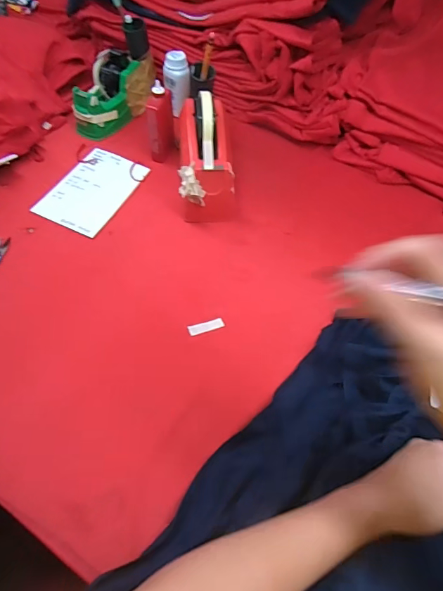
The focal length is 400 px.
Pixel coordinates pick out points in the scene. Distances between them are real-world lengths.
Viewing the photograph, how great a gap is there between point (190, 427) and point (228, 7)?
25.71 inches

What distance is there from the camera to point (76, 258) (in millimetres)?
559

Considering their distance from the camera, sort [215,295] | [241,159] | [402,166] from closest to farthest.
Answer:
[215,295] < [402,166] < [241,159]

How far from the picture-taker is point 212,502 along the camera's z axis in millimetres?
388

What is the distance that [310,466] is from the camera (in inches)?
15.36

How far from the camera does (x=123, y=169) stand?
0.649 m

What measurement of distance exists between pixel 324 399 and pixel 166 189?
39.4 centimetres

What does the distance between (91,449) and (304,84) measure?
2.015ft

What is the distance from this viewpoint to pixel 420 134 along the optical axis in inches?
24.20

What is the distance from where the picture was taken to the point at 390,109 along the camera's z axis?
613 mm

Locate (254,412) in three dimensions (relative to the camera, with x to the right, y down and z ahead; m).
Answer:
(0.037, 0.133, 0.452)

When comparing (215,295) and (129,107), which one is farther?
(129,107)

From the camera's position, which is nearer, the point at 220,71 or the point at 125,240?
the point at 125,240

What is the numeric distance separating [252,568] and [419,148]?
61.9cm

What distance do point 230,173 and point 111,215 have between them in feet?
0.624

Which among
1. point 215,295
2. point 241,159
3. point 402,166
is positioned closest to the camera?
point 215,295

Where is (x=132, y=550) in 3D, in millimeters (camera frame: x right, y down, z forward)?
(-85, 244, 381)

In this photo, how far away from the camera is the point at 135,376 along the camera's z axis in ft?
1.584

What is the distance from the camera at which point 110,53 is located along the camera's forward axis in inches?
26.18

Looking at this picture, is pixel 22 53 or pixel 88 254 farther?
pixel 22 53

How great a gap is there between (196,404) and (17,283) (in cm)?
29.3

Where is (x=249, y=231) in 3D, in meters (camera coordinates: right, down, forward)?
(0.042, -0.095, 0.593)

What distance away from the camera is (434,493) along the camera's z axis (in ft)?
1.042
